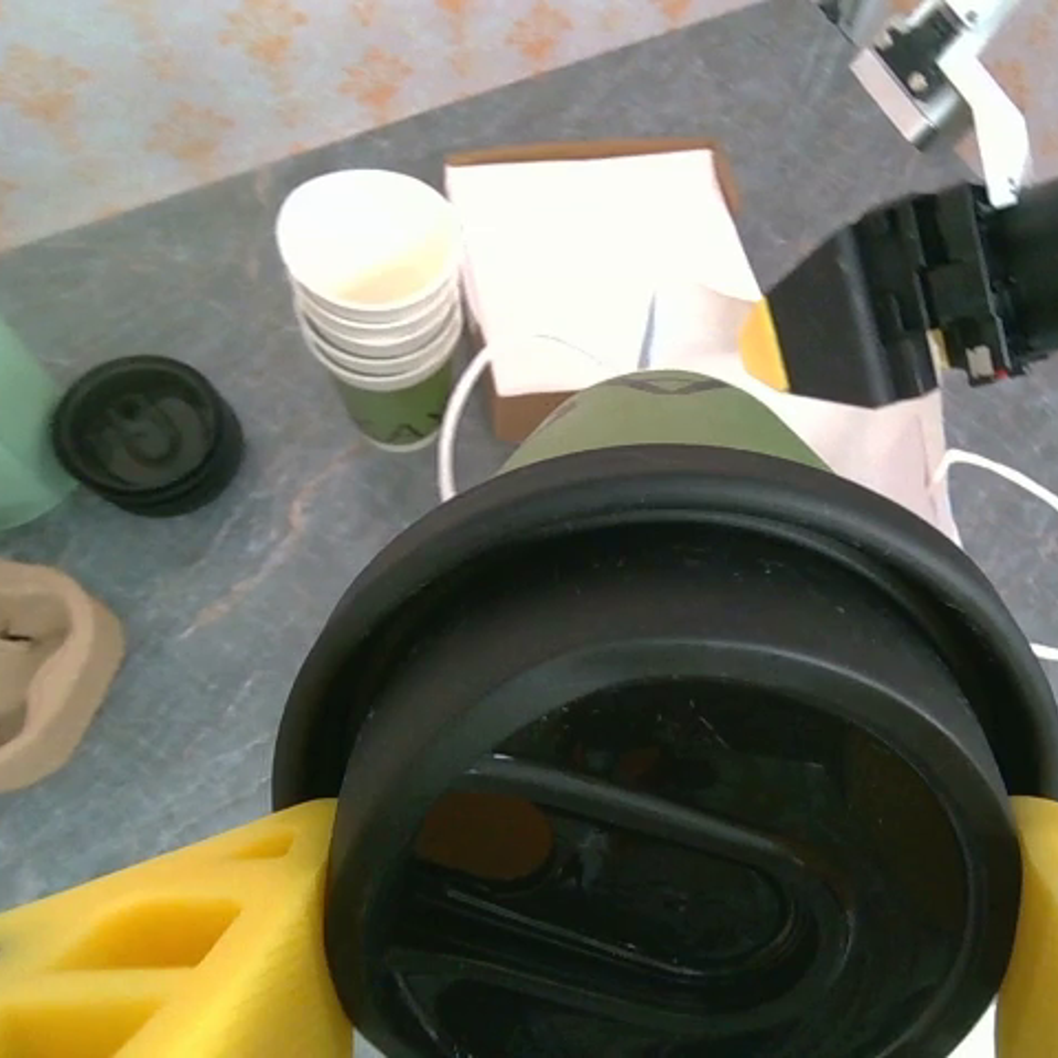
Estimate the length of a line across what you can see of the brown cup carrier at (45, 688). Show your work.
True span ≈ 10.2 cm
Opposite edges: (45, 567), (45, 774)
Apparent span = 774 - 567 = 207 px
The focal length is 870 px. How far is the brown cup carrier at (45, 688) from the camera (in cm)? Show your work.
Distance = focal length · true span / apparent span = 870 · 10.2 / 207 = 42.9 cm
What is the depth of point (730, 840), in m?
0.081
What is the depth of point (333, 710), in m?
0.092
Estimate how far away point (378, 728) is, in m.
0.080
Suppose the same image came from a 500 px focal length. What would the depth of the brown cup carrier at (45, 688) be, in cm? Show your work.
Distance = focal length · true span / apparent span = 500 · 10.2 / 207 = 24.6 cm
